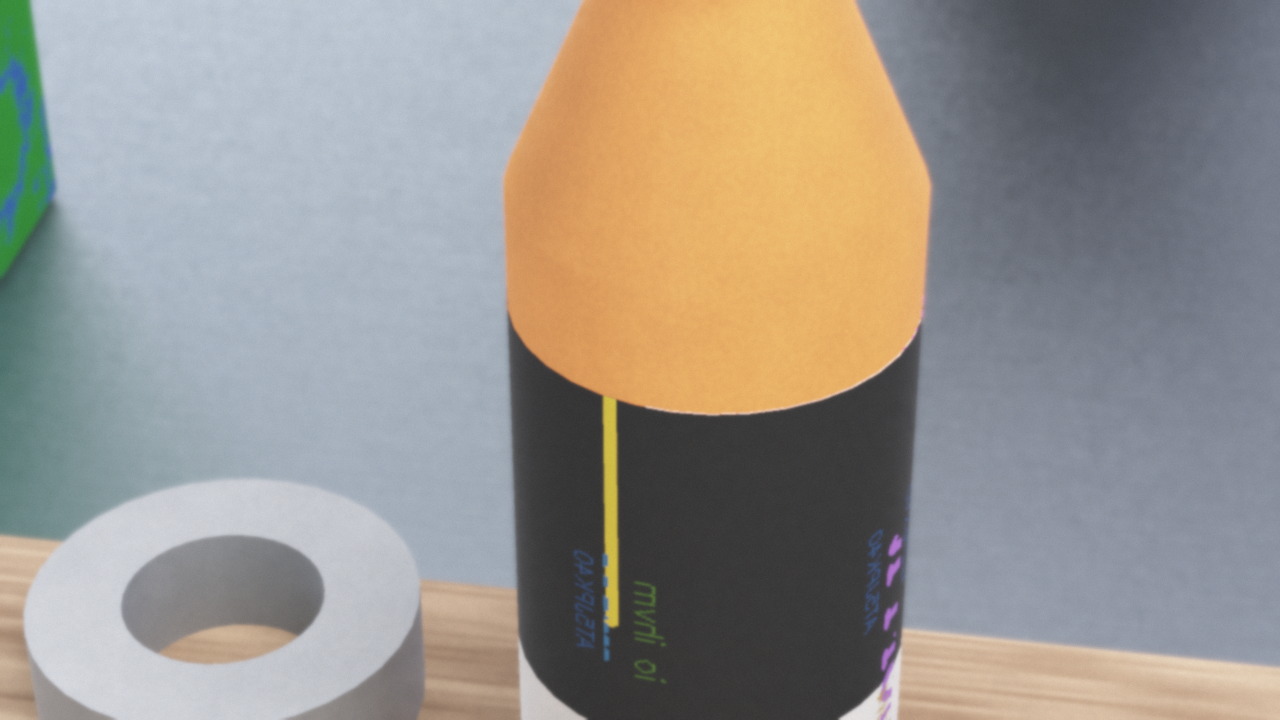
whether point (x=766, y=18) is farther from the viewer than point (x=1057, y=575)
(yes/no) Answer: no
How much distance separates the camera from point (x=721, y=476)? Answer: 0.36 metres
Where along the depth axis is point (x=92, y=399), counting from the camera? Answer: 1.96 metres
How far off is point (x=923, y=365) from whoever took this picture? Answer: 1.99 metres
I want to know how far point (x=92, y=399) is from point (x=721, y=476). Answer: 1.65 metres
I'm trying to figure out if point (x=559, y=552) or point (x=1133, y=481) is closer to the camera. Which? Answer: point (x=559, y=552)
